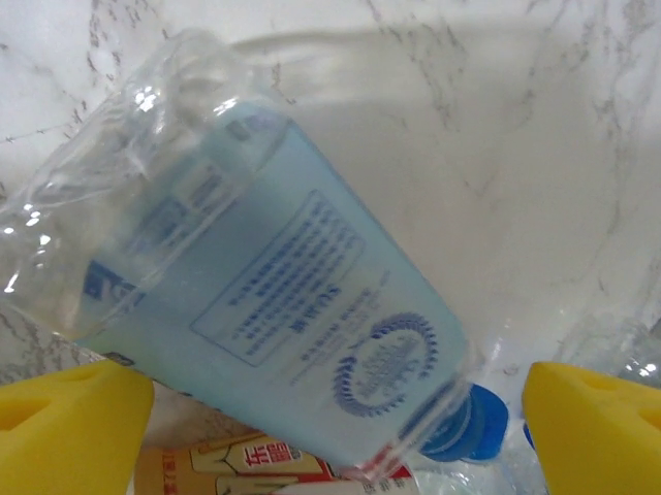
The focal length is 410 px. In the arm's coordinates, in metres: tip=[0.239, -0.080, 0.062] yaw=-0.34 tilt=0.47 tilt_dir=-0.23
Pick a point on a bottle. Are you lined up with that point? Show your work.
Bottle: at (221, 308)
Spot straight below the gripper: (333, 371)
Offset right in the image ≈ -0.023 m
Offset up in the image ≈ 0.027 m
Image right, in the arm's axes = (cos(yaw), sin(yaw)) = (cos(-0.34), sin(-0.34)) = (0.943, -0.333)
Image up, in the arm's axes = (-sin(yaw), cos(yaw)) = (0.333, 0.943)
Move = offset right × image right + offset up × image up = -0.023 × (0.943, -0.333) + 0.027 × (0.333, 0.943) = (-0.013, 0.033) m
Target = tip + move = (0.239, -0.080) + (-0.013, 0.033) = (0.226, -0.047) m
Distance to move = √((-0.013)² + 0.033²) = 0.035 m
Lined up (within 0.02 m)? 0.035 ≥ 0.02, so no
